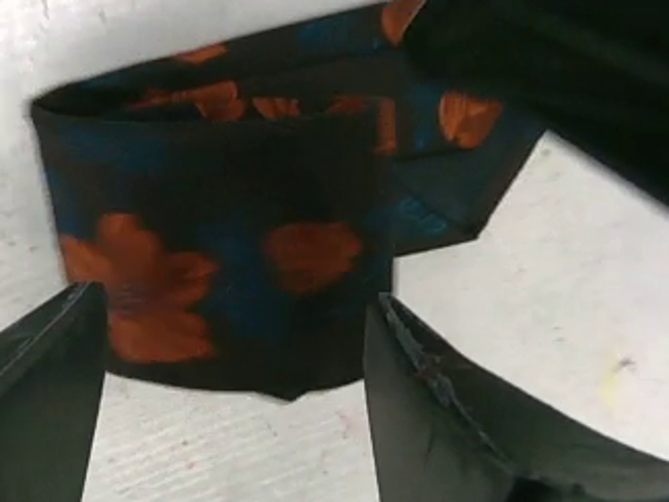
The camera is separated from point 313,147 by 7.3 inches.
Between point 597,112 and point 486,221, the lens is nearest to point 597,112.
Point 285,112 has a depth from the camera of 8.9 inches.
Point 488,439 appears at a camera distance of 3.3 inches.
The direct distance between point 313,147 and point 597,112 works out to 2.7 inches.
